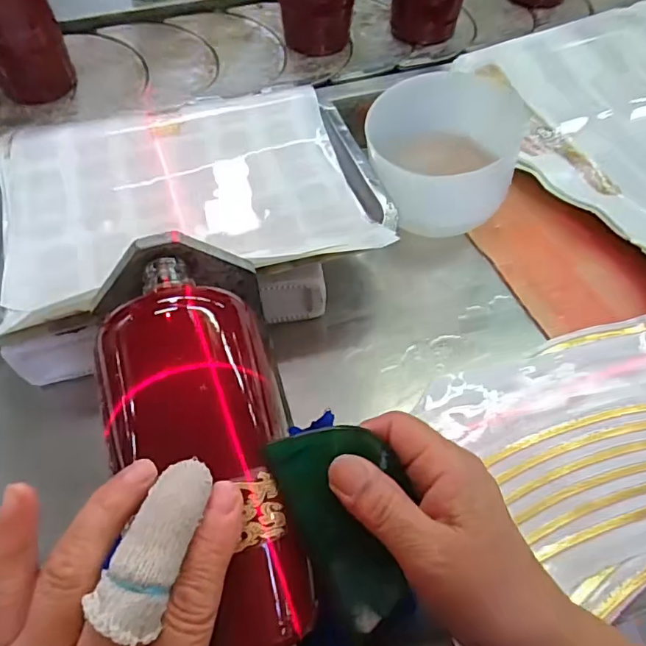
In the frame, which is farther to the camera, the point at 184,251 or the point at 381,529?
the point at 184,251

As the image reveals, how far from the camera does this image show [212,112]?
0.453 meters

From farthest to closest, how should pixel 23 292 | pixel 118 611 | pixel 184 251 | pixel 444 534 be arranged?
1. pixel 23 292
2. pixel 184 251
3. pixel 444 534
4. pixel 118 611

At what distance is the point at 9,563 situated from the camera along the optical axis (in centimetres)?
17.5

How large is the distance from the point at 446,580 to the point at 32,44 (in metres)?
0.570

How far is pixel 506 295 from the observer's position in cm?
41.2

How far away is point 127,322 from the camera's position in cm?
24.7

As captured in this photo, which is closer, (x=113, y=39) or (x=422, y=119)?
(x=422, y=119)

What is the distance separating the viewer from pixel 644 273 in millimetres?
391

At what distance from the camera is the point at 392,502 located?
218 millimetres

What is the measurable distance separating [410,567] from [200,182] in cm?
33.0

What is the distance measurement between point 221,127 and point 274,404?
0.290m

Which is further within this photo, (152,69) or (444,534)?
(152,69)

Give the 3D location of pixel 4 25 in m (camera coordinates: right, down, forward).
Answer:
(-0.291, -0.272, 0.463)

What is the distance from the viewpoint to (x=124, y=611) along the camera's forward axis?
163 mm

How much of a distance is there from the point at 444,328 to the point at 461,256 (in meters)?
0.076

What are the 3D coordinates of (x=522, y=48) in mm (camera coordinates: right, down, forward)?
(219, -302, 557)

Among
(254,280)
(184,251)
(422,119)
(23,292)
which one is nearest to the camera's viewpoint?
(184,251)

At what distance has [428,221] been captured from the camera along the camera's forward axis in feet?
1.322

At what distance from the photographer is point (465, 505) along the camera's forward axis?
0.216 m

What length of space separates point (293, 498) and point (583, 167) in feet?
1.386

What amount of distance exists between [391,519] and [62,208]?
0.349 metres

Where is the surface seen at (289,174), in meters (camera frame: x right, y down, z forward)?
(-0.028, -0.124, 0.423)
